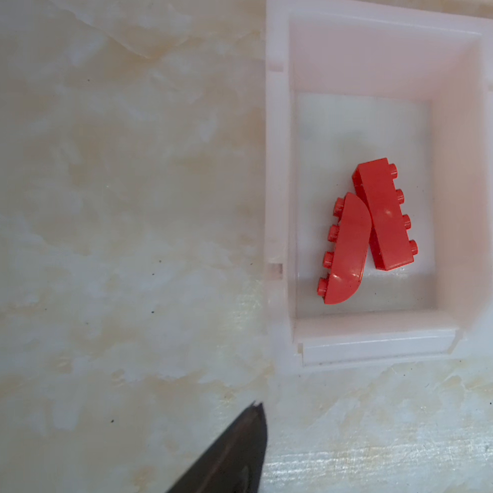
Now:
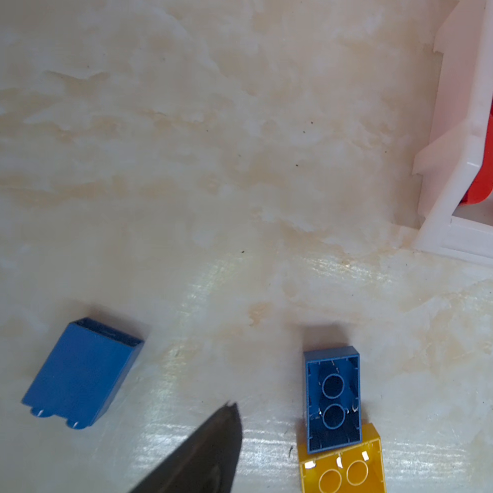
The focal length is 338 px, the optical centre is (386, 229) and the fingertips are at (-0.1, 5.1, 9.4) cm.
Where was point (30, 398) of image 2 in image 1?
out of view
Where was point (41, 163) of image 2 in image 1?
out of view
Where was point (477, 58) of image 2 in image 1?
[266, 189]
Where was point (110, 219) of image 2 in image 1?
out of view
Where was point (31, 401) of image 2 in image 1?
out of view
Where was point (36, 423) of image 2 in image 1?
out of view
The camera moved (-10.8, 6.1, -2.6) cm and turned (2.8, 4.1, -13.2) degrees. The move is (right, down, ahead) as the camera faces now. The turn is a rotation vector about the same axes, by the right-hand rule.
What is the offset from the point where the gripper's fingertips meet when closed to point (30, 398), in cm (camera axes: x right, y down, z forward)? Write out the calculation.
Same point in image 1: out of view, so can't triangulate
Estimated depth: about 15.9 cm
Right of the camera: about -16.8 cm
Down from the camera: about 7.5 cm
From the fingertips = (right, down, depth) - fingertips = (-16.8, 7.5, 15.9) - (-0.1, 5.1, 9.4) = (-16.7, 2.4, 6.5) cm
Between the fingers? no
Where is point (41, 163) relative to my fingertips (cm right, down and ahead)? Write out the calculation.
Same point in image 1: out of view, so can't triangulate
Estimated depth: about 17.9 cm
Right of the camera: about -18.3 cm
Down from the camera: about -3.3 cm
From the fingertips = (right, down, depth) - fingertips = (-18.3, -3.3, 17.9) - (-0.1, 5.1, 9.4) = (-18.2, -8.4, 8.5) cm
Between the fingers? no
